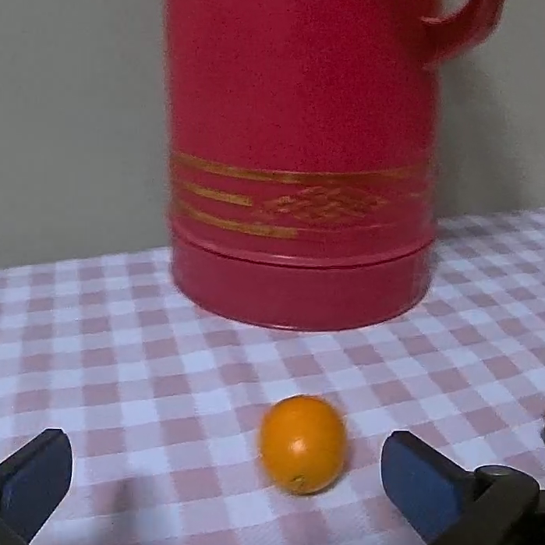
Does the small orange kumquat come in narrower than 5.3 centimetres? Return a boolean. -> true
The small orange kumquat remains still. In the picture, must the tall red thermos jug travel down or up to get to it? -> down
